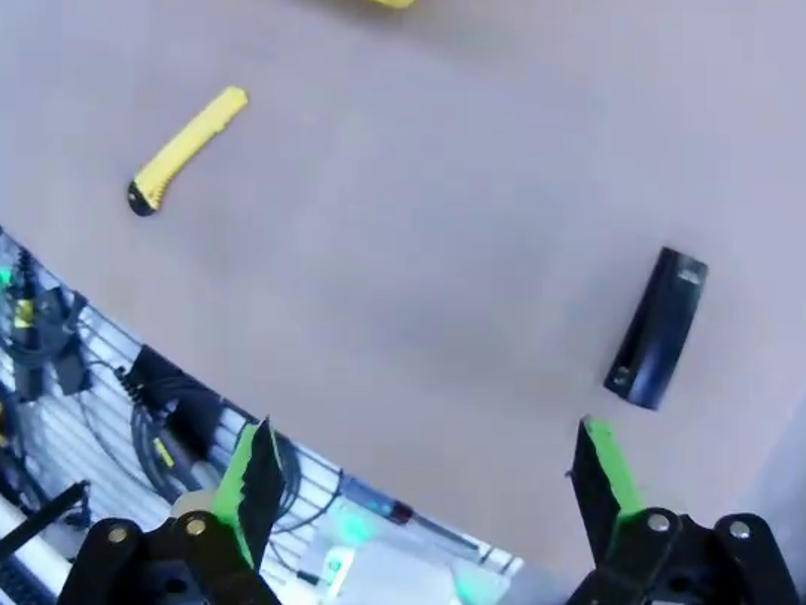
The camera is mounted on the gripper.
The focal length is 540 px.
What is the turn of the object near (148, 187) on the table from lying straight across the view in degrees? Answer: 39
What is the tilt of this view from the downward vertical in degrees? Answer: 15
